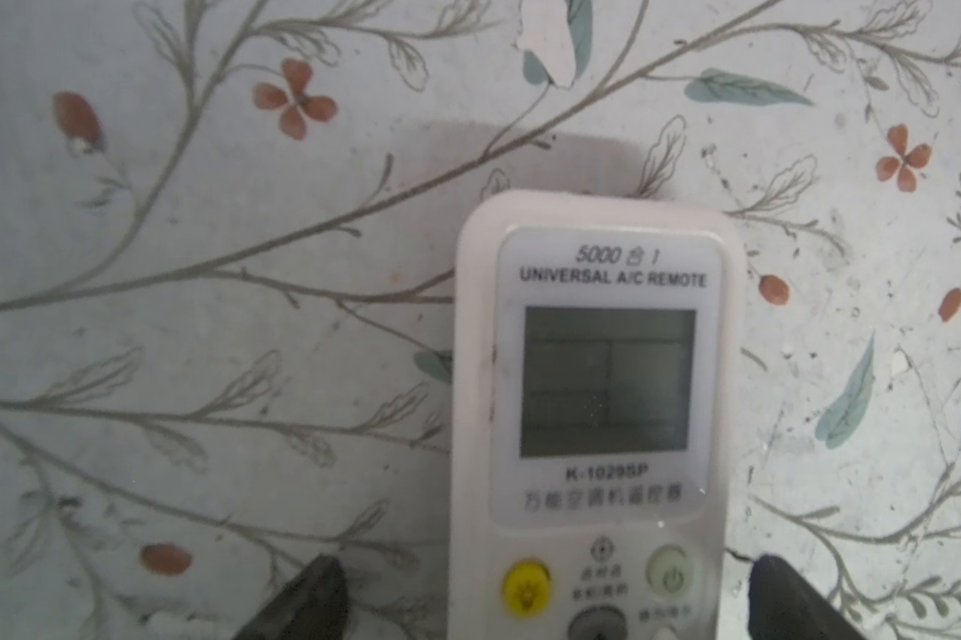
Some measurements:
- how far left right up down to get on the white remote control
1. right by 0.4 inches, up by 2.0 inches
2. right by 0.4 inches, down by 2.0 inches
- 1.
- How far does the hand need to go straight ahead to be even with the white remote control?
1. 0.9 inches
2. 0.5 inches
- 2.
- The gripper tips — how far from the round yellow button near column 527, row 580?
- 0.7 inches
